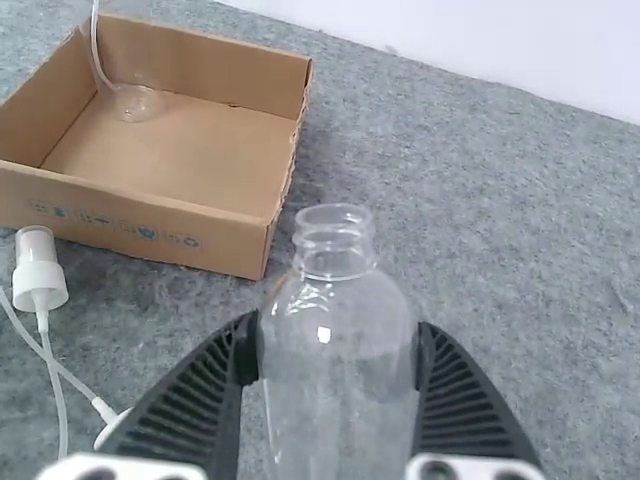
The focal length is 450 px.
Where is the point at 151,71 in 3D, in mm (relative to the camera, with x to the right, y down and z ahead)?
(-162, -154, 411)

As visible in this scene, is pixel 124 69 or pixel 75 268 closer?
pixel 75 268

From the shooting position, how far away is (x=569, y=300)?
1.151 ft

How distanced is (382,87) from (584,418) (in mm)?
355

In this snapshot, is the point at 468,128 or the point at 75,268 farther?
the point at 468,128

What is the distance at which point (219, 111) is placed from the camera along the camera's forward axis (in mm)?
415

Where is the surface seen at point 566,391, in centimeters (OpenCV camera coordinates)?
(16.0, 10.1, 30.5)

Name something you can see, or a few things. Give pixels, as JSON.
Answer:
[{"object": "clear plastic bottle", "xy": [335, 301]}]

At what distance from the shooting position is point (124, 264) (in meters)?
0.312

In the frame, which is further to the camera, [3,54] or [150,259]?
[3,54]

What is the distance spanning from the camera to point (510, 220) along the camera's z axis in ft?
1.287

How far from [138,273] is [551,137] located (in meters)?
0.419

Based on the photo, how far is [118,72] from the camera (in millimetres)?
422

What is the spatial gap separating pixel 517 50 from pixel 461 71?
6.3cm

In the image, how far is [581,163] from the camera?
456mm

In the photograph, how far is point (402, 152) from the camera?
42.6 centimetres

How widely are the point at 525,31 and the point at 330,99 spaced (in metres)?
0.221

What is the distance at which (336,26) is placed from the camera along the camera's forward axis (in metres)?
0.519
